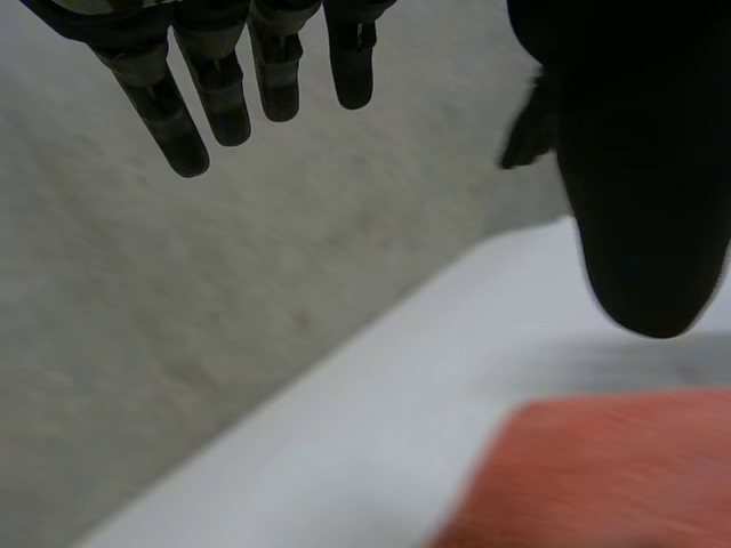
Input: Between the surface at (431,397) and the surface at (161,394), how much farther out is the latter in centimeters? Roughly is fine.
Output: approximately 16 cm
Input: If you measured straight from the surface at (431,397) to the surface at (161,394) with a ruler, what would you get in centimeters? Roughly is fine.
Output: approximately 37 cm
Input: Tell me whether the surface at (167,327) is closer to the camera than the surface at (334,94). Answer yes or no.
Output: yes
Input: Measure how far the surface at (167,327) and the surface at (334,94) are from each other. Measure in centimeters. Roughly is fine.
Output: approximately 47 cm
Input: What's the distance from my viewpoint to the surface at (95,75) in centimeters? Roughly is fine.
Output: approximately 58 cm
